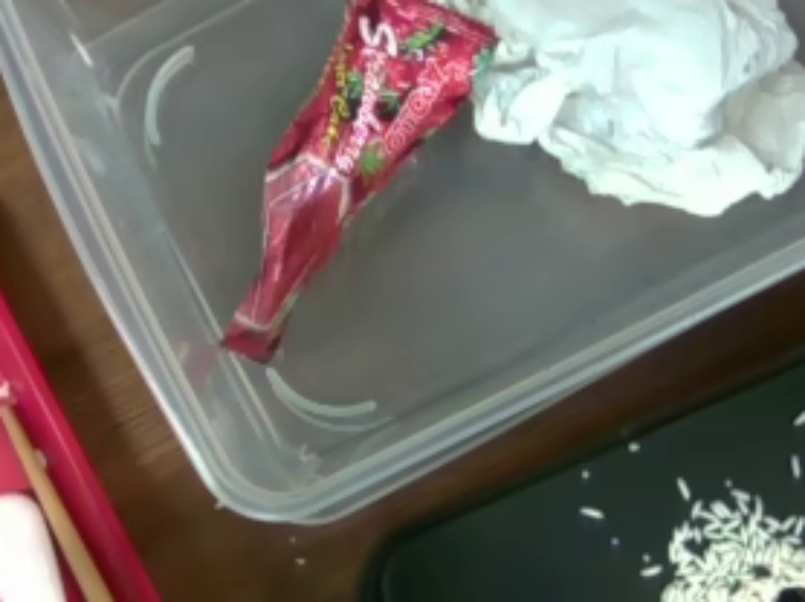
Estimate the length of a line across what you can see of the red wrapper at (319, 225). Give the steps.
Physical size ≈ 13.3 cm
Edge pixels: (252, 358), (432, 4)
Apparent size = √((432 - 252)² + (358 - 4)²) = 397 px
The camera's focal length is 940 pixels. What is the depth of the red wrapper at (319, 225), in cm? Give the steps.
Distance from the camera = focal length · physical size / apparent size = 940 · 13.3 / 397 = 31.5 cm
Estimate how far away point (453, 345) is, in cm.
32.2
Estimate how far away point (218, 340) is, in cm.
32.3
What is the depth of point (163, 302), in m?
0.240
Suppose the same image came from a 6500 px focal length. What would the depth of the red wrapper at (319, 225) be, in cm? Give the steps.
Distance from the camera = focal length · physical size / apparent size = 6500 · 13.3 / 397 = 217.8 cm
